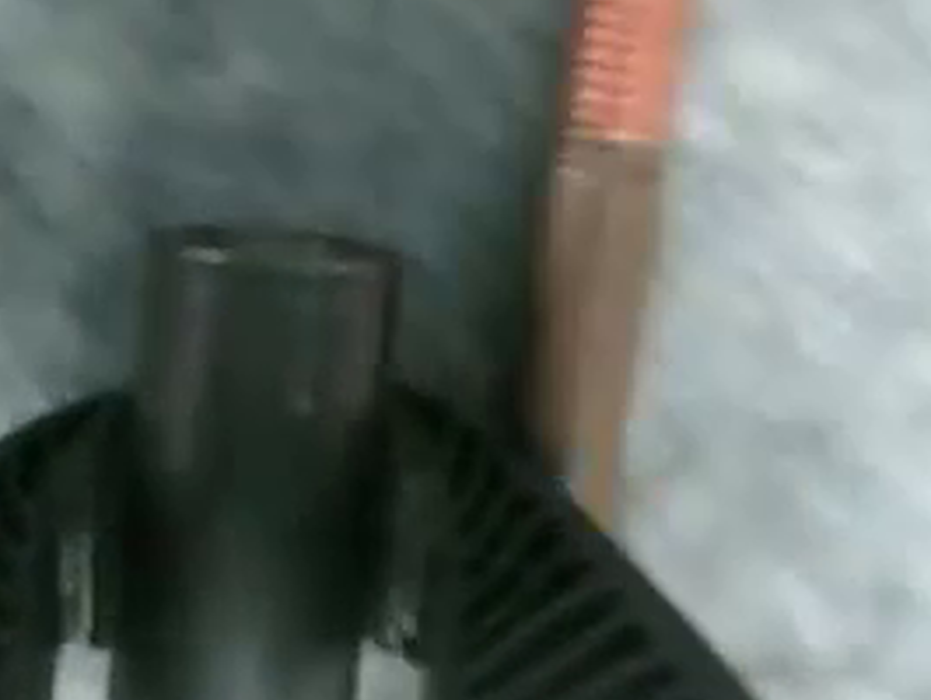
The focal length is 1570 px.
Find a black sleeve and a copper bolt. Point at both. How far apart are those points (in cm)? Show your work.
Black sleeve: at (253, 351), depth ≈ 10.6 cm
Copper bolt: at (614, 99), depth ≈ 11.8 cm
Difference in the image plane ≈ 3.2 cm
Depth difference = 11.8 − 10.6 = 1.2 cm
Total distance = √(difference in the image plane² + depth difference²) = √(3.2² + 1.2²) = 3.4 cm
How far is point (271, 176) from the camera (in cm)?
12.3
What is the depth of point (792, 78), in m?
0.126
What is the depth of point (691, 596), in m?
0.128
